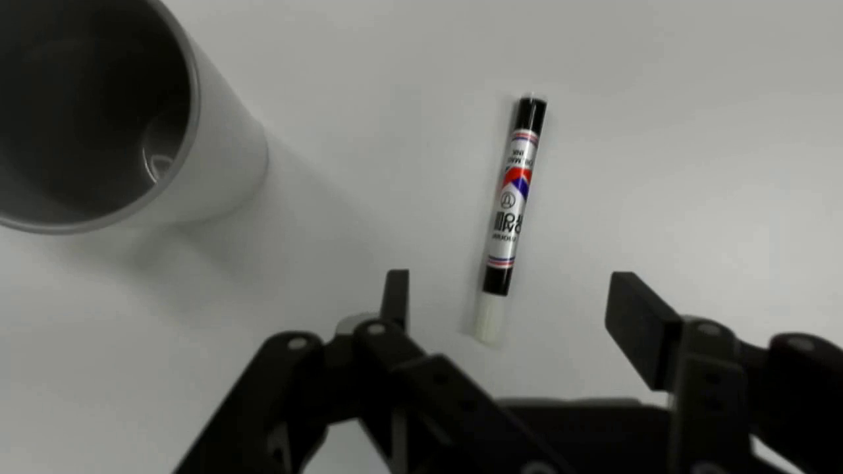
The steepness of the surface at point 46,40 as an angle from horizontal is 88 degrees.
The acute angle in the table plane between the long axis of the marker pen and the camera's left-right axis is 80 degrees.
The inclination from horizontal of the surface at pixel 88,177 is 87 degrees.
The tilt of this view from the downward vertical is 6 degrees.
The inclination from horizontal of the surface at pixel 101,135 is 87 degrees.
